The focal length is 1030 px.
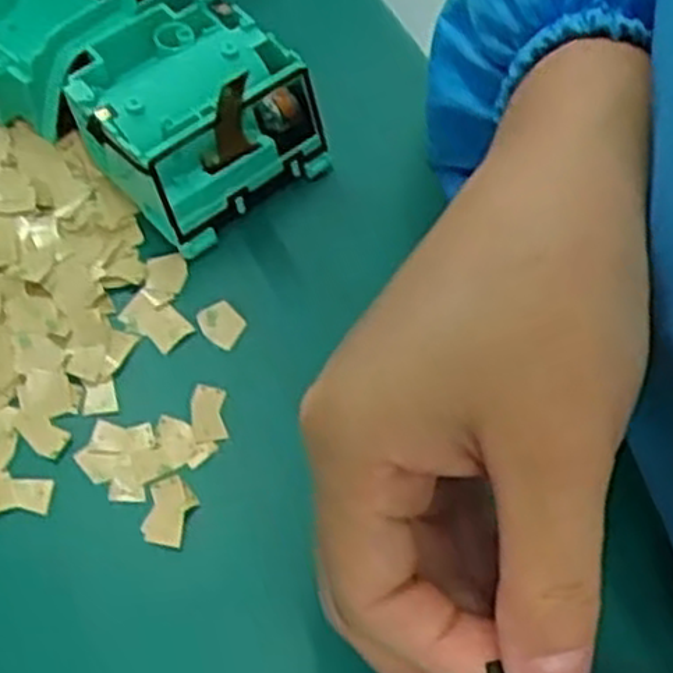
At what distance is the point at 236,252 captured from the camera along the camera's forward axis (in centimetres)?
37.5

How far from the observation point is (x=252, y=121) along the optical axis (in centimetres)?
37.0

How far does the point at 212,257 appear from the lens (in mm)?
370

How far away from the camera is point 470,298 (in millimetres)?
224

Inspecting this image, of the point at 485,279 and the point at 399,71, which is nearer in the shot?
the point at 485,279

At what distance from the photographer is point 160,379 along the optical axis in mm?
346

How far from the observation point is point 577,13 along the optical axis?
0.873 feet

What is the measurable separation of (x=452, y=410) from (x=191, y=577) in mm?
132

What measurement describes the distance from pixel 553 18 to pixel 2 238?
20.1 centimetres

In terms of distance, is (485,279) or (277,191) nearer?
(485,279)

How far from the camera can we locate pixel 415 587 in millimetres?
233

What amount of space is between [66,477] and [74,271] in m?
0.074

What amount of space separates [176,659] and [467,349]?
151 mm

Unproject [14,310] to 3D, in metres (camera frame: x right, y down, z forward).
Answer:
(-0.109, -0.009, 0.346)

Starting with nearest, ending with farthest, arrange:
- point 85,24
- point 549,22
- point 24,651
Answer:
point 549,22 → point 24,651 → point 85,24

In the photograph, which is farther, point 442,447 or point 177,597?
point 177,597

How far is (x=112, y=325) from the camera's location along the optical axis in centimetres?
35.5

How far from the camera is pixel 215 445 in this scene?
33.6cm

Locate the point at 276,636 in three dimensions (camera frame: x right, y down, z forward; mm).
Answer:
(-18, 91, 316)

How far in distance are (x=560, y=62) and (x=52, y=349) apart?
18.7 cm

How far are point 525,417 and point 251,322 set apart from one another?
0.160 m

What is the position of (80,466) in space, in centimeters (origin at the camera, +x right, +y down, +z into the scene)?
(-8.2, 4.1, 32.9)

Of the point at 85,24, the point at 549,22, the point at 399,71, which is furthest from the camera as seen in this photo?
the point at 399,71
